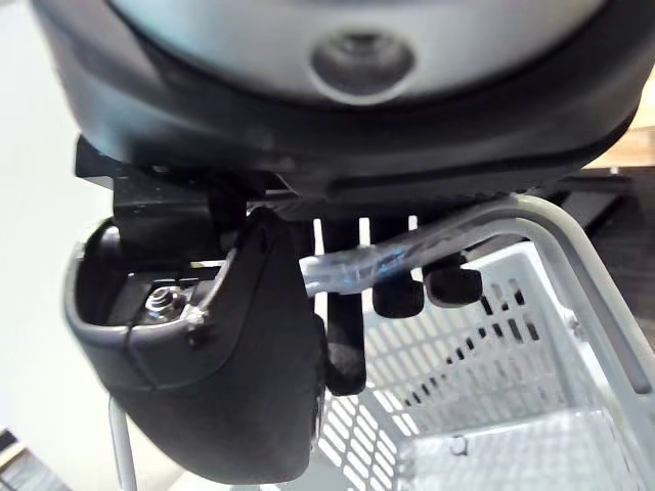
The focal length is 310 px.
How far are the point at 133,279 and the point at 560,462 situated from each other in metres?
0.419

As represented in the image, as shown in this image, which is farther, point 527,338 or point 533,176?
point 527,338

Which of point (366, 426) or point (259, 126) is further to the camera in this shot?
point (366, 426)

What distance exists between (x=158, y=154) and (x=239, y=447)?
6.0 centimetres

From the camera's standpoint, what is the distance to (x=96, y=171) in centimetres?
6.3

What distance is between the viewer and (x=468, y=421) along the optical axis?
354 mm

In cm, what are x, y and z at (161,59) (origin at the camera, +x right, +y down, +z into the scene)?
(-2.4, -2.6, 4.2)

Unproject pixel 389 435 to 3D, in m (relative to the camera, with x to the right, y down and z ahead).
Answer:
(0.067, 0.223, 0.372)

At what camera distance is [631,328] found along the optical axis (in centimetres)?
11.5

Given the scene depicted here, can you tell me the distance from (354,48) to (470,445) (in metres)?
0.422

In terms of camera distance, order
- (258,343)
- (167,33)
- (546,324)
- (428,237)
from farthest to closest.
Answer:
1. (546,324)
2. (428,237)
3. (258,343)
4. (167,33)

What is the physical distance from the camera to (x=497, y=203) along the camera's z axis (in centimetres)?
9.8

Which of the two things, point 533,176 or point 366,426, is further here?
point 366,426

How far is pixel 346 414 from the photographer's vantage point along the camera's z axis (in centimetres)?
32.6

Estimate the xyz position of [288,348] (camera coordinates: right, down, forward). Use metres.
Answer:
(-0.010, 0.022, 0.070)

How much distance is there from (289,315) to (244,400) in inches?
0.77

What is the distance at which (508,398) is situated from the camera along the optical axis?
328mm

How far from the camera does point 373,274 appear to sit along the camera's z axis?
102mm

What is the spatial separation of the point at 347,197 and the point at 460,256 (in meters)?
0.086

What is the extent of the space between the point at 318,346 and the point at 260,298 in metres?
0.031

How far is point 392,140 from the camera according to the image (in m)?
0.051

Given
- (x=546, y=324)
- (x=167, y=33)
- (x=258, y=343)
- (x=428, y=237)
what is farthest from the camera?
(x=546, y=324)

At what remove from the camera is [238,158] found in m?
0.051
